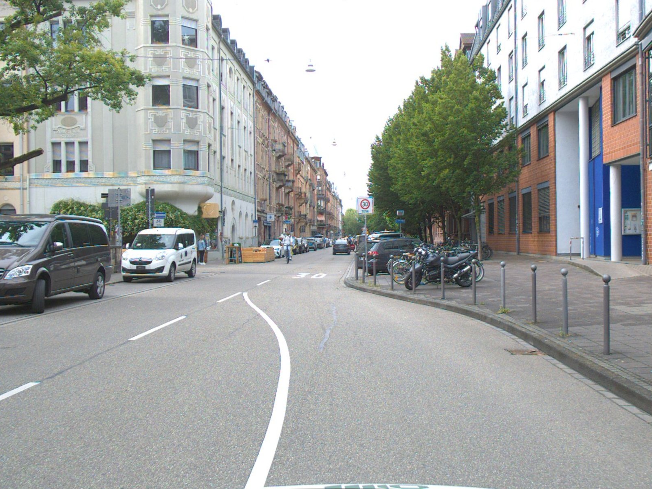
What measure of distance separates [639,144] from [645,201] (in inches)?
78.8

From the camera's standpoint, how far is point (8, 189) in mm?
40939

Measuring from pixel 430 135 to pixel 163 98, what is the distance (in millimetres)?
21140

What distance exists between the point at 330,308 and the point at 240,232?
141 feet

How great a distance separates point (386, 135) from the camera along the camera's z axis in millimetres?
57615

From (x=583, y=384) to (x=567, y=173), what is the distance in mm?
27372

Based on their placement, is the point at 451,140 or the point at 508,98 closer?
the point at 451,140

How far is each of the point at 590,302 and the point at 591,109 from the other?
68.1ft

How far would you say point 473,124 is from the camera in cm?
3272

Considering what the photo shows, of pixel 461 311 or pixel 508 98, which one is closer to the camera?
pixel 461 311

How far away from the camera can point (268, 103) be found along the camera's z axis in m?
73.5

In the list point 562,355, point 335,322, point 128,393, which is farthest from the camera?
point 335,322

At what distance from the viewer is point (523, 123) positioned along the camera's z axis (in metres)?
38.8

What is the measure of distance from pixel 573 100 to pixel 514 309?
1982 centimetres

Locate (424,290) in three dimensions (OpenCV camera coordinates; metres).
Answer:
(2.70, 1.21, 18.03)

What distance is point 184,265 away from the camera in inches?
970

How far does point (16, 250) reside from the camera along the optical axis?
43.6 ft

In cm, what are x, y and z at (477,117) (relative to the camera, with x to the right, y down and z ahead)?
(766, -612, 3297)

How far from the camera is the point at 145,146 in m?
40.0

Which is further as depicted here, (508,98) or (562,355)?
(508,98)

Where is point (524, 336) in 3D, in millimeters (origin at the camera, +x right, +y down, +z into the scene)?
(3202, 1417, 10565)

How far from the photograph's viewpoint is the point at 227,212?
51.0 m

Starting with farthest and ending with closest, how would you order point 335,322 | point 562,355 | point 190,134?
point 190,134
point 335,322
point 562,355
